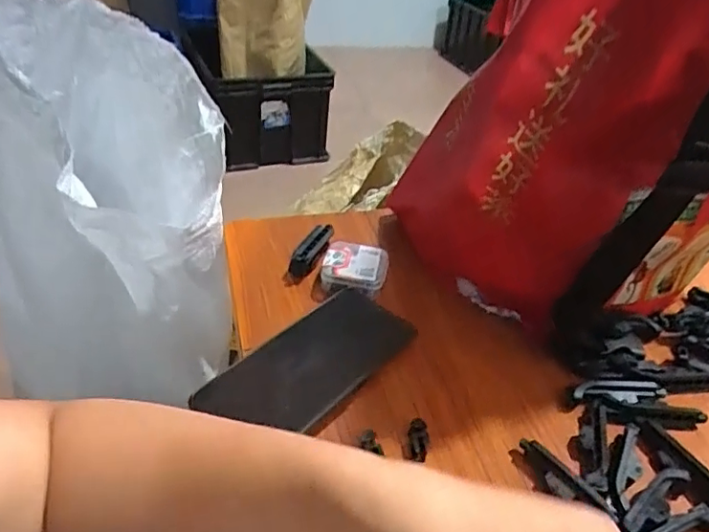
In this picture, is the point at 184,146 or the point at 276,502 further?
the point at 184,146

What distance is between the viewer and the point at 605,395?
41.1 centimetres

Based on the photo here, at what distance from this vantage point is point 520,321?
48.0cm

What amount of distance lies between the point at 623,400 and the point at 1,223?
0.63 meters

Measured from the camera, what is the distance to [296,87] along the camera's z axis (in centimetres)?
195.9

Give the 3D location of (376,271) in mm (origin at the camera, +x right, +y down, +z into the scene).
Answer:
(19, 5, 495)

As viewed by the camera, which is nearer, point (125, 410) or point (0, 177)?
point (125, 410)

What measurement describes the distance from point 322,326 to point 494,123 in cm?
19.9

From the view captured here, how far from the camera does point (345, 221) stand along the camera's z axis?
573mm

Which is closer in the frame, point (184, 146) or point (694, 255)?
point (694, 255)

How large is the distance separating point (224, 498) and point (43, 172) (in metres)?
0.44

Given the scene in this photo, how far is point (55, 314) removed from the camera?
68.4 cm

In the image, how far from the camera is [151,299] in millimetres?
549

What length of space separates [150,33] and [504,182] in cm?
41.2

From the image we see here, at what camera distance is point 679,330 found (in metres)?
0.48

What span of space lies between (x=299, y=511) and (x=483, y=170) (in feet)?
0.94

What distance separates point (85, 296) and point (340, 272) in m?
0.35

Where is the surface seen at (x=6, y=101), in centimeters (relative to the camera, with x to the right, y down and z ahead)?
(-31.5, -14.8, 51.4)

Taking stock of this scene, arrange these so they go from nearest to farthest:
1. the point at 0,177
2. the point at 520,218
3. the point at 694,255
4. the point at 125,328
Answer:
the point at 520,218
the point at 694,255
the point at 0,177
the point at 125,328

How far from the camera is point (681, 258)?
0.45 metres

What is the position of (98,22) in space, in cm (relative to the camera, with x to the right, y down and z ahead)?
(-26.6, -25.2, 58.9)

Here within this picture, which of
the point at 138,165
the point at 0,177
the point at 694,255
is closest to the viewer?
the point at 694,255

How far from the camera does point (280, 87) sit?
74.65 inches
